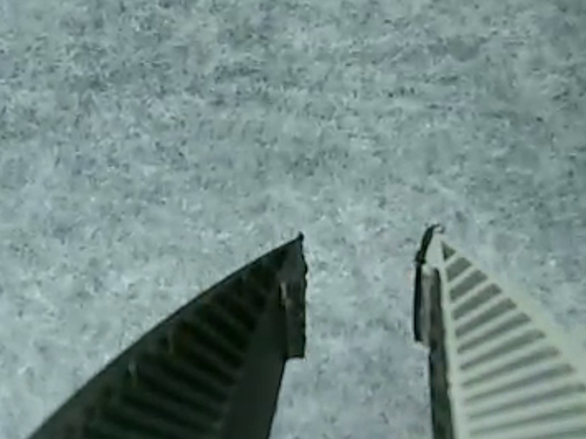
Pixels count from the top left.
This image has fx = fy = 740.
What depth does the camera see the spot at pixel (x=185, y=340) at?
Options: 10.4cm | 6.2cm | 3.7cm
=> 10.4cm
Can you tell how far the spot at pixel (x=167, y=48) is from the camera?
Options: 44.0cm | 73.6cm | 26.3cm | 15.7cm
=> 15.7cm
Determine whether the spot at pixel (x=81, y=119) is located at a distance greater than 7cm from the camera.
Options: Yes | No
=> Yes
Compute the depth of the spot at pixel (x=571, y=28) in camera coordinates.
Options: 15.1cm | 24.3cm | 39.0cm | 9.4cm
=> 15.1cm
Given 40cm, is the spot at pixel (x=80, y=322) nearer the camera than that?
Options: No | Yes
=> Yes
